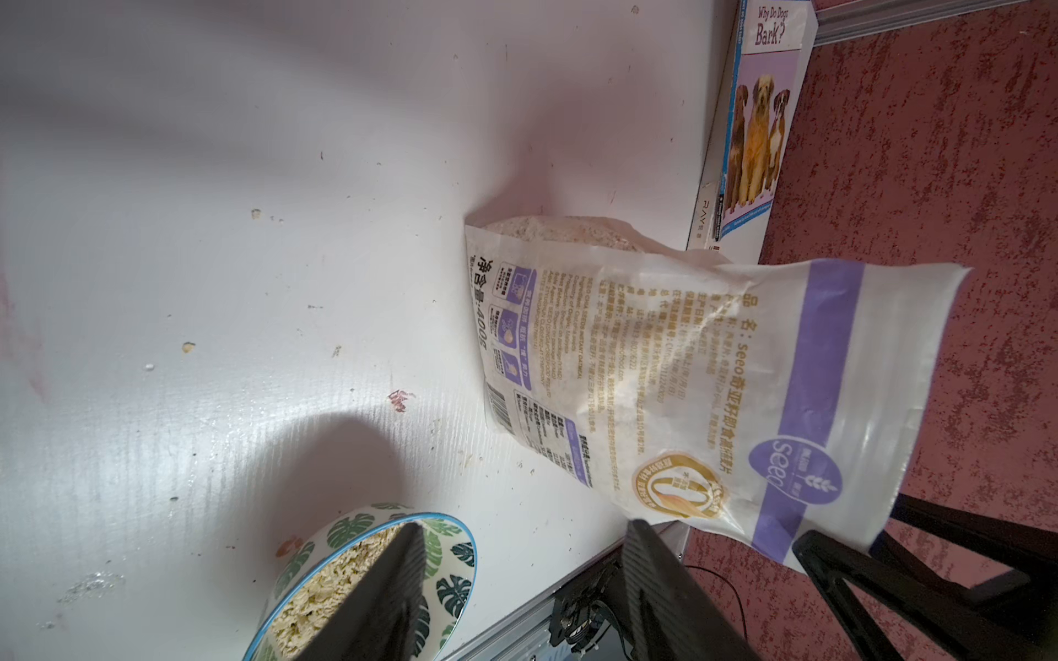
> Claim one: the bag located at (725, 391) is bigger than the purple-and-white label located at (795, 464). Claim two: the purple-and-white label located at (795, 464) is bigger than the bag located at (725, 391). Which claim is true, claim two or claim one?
claim one
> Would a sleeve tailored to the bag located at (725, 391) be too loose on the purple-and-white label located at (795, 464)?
yes
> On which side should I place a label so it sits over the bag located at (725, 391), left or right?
right
